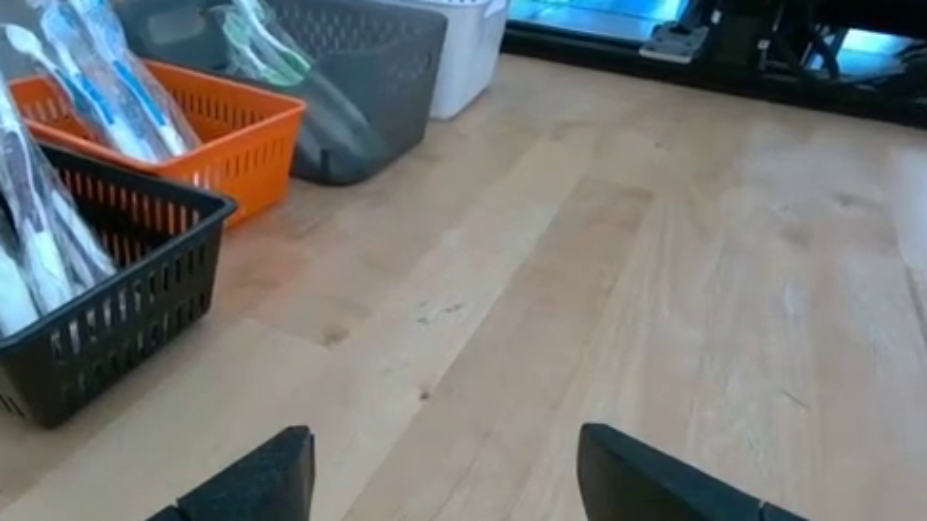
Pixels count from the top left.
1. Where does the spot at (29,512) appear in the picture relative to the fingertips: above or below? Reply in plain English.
The spot at (29,512) appears below the fingertips in the picture.
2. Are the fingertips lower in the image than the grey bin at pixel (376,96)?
Yes.
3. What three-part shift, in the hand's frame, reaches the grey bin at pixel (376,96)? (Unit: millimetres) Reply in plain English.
Using the gripper's own axes, the move from the fingertips to the grey bin at pixel (376,96) is 16 mm to the left, 66 mm up and 308 mm forward.
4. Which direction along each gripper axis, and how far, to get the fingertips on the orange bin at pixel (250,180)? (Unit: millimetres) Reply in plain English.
Reaching the orange bin at pixel (250,180) means the fingers travel 84 mm to the left, 21 mm up and 251 mm forward.
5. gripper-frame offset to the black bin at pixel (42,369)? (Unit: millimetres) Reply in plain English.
In the end effector's own frame, reaching the black bin at pixel (42,369) takes a move of 124 mm to the left, 24 mm down and 92 mm forward.
